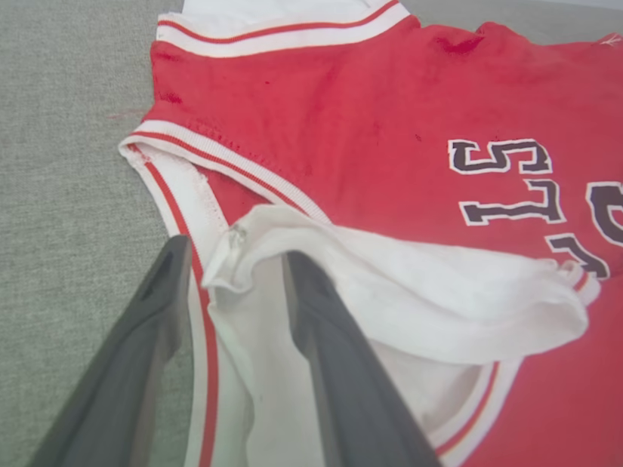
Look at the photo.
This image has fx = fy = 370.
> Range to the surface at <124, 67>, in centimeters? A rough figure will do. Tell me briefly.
From where the picture was taken, the surface at <124, 67> is about 18 cm away.
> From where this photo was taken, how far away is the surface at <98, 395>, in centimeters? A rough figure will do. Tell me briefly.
The surface at <98, 395> is at a depth of 6 cm.
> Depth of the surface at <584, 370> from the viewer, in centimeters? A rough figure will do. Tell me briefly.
In this image, the depth of the surface at <584, 370> is roughly 17 cm.
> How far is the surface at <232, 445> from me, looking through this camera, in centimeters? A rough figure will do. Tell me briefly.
From where the picture was taken, the surface at <232, 445> is about 12 cm away.
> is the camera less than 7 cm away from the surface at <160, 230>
No
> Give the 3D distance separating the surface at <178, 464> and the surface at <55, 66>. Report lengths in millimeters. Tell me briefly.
Taking depth into account, the surface at <178, 464> and the surface at <55, 66> are 191 mm apart.
